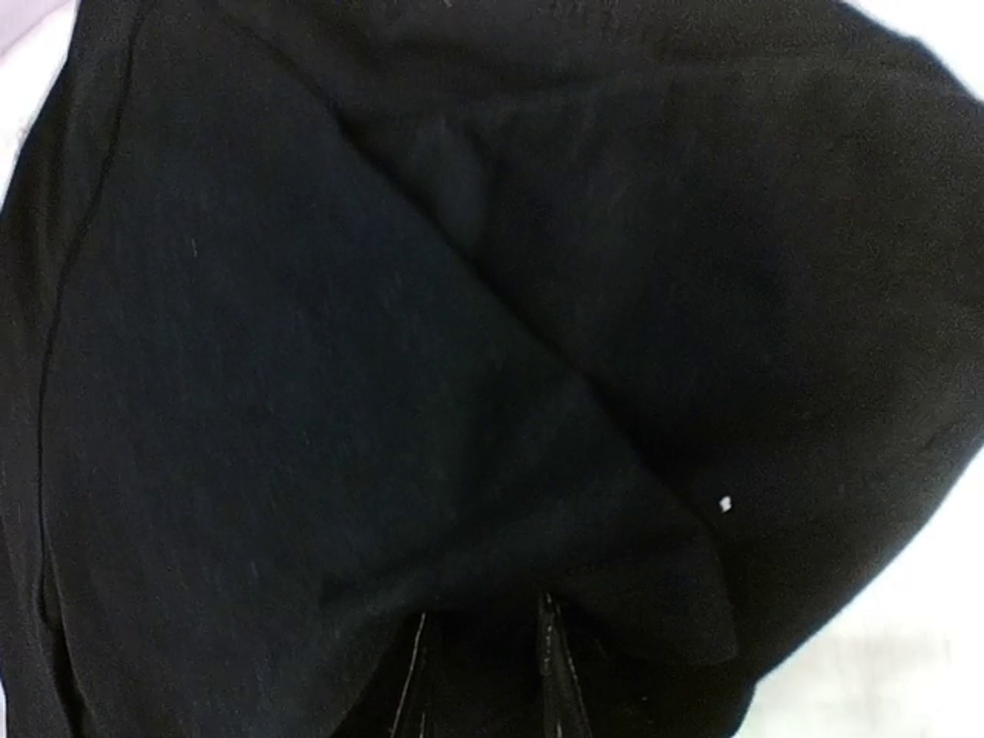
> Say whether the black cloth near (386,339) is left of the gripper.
Yes
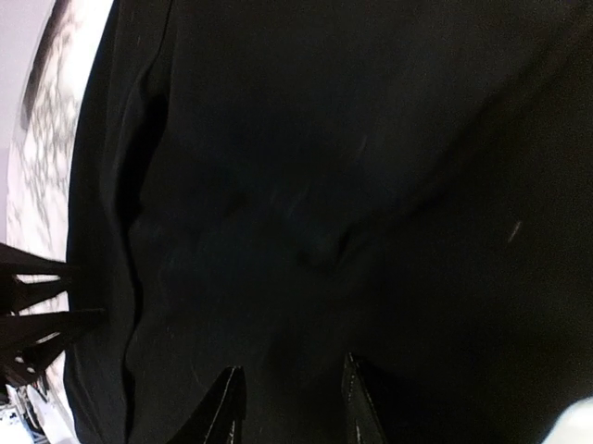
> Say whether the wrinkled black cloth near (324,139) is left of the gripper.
No
